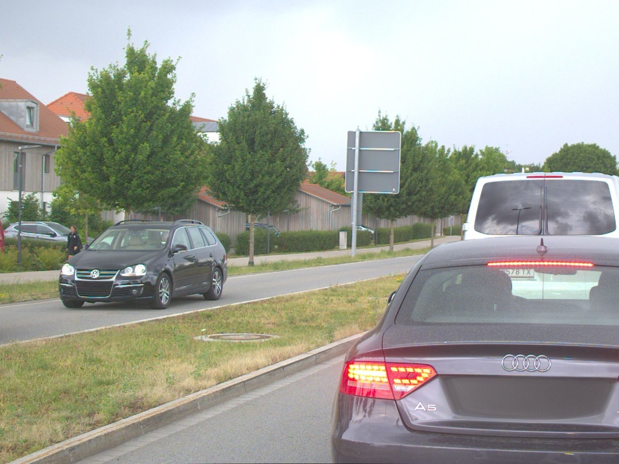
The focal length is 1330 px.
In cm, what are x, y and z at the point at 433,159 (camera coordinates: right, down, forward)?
(676, -393, 7273)

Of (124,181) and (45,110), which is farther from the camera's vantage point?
(45,110)

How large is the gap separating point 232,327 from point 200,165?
22827mm

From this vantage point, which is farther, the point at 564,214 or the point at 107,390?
the point at 564,214

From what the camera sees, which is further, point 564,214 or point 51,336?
point 51,336

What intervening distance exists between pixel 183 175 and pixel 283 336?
22.2m

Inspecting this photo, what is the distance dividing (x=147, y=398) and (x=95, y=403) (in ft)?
1.40

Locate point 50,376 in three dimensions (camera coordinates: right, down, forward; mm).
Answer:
(-2255, 1255, 11525)

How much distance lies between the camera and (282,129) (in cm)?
4974

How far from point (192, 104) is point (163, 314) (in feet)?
61.3

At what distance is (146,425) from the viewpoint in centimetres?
912

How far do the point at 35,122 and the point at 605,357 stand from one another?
245 ft

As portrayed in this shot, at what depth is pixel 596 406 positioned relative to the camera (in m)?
5.02

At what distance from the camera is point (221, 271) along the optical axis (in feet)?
77.5

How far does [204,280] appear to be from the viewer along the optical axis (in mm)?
23063

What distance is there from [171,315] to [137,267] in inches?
47.0

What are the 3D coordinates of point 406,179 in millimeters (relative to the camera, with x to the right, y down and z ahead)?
(4435, -2371, 60506)

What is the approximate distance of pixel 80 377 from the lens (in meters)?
11.6

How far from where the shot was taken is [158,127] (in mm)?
38293

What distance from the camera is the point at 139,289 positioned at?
21.0 metres

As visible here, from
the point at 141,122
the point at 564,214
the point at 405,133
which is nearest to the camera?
the point at 564,214

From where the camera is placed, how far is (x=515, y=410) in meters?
5.11

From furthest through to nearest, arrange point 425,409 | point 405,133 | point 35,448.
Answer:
point 405,133
point 35,448
point 425,409
